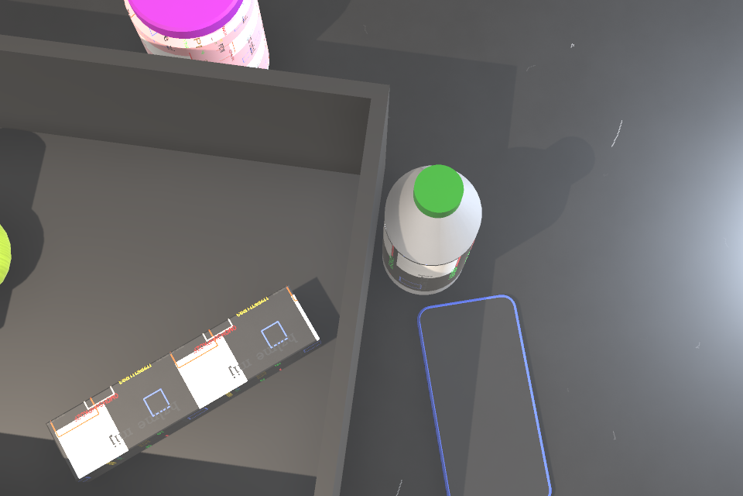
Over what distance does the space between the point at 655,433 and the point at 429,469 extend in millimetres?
168

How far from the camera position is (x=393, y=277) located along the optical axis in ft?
2.646

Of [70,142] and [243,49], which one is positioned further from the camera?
[70,142]

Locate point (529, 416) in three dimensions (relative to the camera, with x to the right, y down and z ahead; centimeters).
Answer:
(11.5, 12.3, 79.3)

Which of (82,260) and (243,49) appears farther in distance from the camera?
(82,260)

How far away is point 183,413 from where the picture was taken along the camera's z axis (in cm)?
75.9

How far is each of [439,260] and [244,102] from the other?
6.49 inches

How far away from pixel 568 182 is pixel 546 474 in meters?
0.223

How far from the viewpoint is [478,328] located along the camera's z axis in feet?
2.648

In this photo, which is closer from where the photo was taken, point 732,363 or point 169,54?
point 169,54

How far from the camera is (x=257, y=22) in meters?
0.770

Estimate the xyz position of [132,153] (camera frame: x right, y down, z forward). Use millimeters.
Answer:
(-185, -73, 842)

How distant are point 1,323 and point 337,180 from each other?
27.3 centimetres

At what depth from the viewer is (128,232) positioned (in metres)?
0.828

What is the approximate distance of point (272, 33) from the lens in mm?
868

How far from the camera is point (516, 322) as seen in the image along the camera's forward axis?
80.8 cm

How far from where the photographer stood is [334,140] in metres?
0.766

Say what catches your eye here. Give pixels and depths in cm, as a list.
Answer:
- box (183, 385): 76.3 cm
